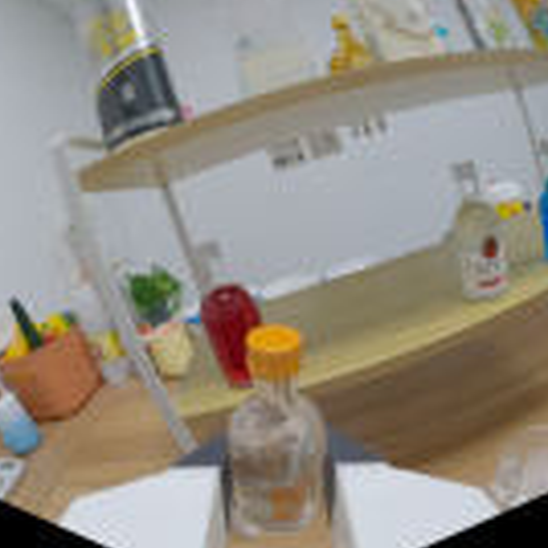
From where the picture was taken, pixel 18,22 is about 1.04 meters away.
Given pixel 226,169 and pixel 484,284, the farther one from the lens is pixel 226,169.
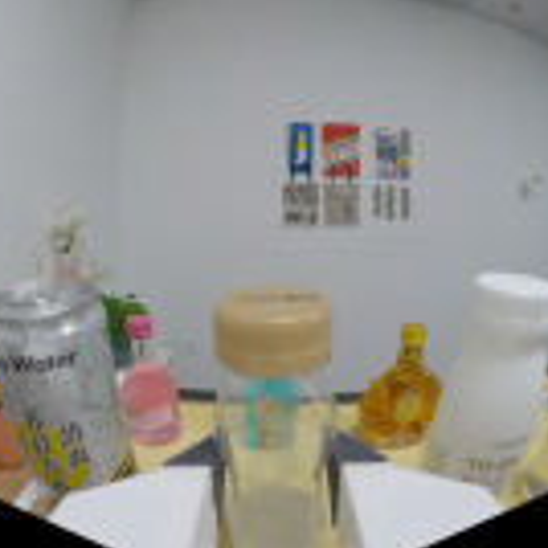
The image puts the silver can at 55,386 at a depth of 0.10 meters.
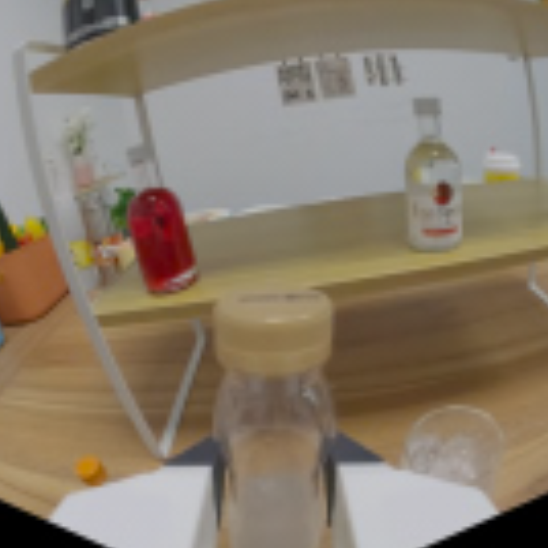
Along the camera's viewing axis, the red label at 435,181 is 0.20 meters out.
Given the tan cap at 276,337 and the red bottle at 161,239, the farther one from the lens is the red bottle.
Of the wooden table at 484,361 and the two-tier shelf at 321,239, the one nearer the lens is the two-tier shelf.
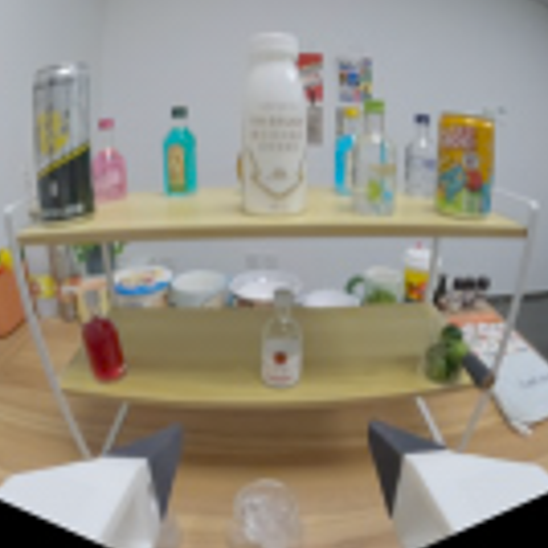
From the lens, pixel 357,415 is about 0.51 meters away.
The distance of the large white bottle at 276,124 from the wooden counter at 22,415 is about 0.59 meters.
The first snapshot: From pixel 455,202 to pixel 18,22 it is 2.70 meters.
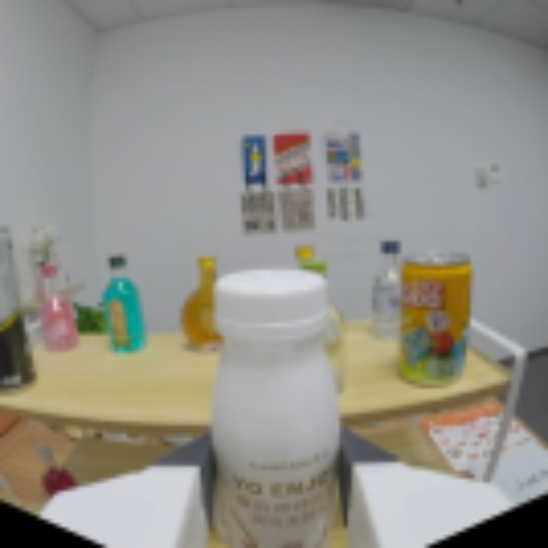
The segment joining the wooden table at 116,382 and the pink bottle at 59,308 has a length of 0.13 meters.
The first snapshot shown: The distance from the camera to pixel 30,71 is 1.18 meters.
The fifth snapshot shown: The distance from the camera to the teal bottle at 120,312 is 0.34 meters.
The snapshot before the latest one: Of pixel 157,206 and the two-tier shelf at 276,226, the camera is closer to the two-tier shelf at 276,226.
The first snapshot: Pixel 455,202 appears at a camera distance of 2.00 meters.
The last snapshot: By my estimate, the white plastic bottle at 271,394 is 0.10 meters from the camera.
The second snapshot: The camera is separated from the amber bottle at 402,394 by 0.23 meters.
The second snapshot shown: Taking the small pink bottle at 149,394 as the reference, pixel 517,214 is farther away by 1.64 meters.
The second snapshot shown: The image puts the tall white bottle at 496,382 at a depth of 0.11 meters.
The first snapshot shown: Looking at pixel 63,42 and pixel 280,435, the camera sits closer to pixel 280,435.
